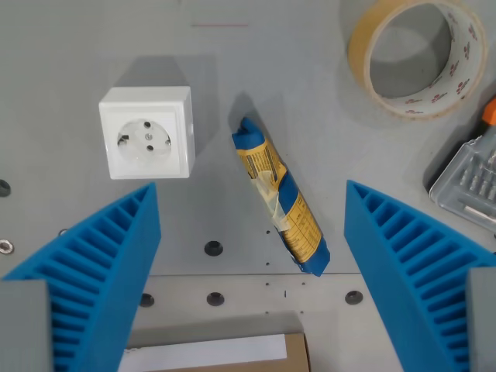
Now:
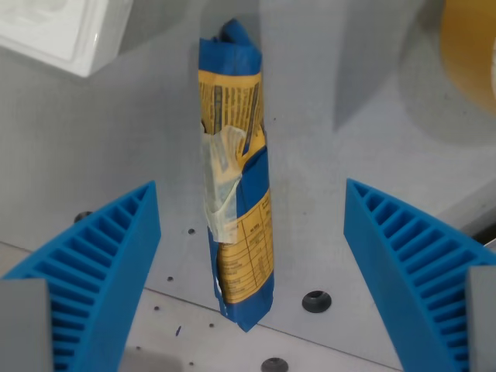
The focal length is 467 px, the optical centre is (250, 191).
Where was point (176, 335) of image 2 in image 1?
[285, 297]
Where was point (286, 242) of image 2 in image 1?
[324, 218]
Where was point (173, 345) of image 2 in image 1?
[286, 303]
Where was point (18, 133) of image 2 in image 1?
[161, 214]
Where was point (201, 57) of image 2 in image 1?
[235, 143]
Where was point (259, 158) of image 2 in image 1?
[285, 179]
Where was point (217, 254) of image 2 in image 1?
[283, 238]
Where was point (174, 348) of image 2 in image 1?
[287, 305]
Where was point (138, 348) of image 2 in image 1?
[266, 312]
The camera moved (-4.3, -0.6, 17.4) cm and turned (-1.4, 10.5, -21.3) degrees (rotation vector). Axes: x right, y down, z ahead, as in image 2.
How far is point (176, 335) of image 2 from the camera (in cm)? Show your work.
In image 1: (285, 297)
Lens distortion: small
Corrected for the turn = (285, 297) rotated by (1.4, -10.5, 21.3) degrees = (162, 276)
Parallax in y = 276 - 335 = -59 px
Pixels from centre = 276 - 191 = 85 px
Depth = (focal length * move down - pixels from centre * move ahead) / parallax = (467 * (-0.6) - 85 * 17.4) / (-59) = (-280.2 - 1479) / (-59) = -1759.2 / (-59) = 29.8 cm
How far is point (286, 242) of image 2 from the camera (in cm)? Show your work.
In image 1: (324, 218)
Lens distortion: small
Corrected for the turn = (324, 218) rotated by (1.4, -10.5, 21.3) degrees = (227, 216)
Parallax in x = 227 - 286 = -59 px
Pixels from centre = 227 - 250 = -23 px
Depth = (focal length * move right - pixels from centre * move ahead) / parallax = (467 * (-4.3) - (-23) * 17.4) / (-59) = (-2008.1 - (-400.2)) / (-59) = -1607.9 / (-59) = 27.3 cm
